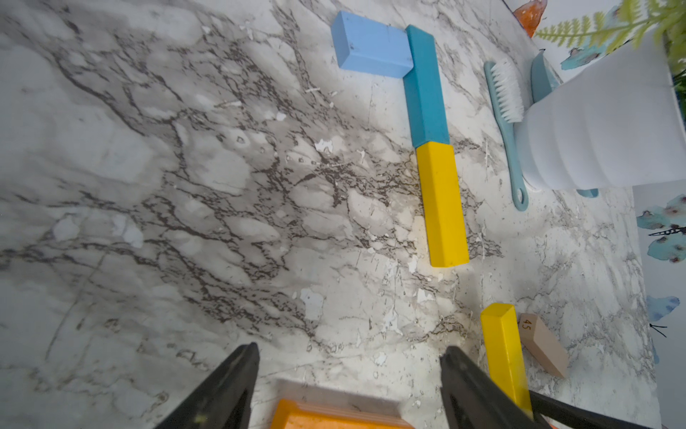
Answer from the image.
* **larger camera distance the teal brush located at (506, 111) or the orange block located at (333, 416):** The teal brush.
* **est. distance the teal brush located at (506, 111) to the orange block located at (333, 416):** 30.9 centimetres.
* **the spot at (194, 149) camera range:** 11.6 centimetres.
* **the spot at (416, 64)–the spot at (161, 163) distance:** 18.3 centimetres.
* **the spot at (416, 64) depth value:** 18.8 centimetres.
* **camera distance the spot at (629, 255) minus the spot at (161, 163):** 37.1 centimetres.
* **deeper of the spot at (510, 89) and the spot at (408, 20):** The spot at (510, 89).
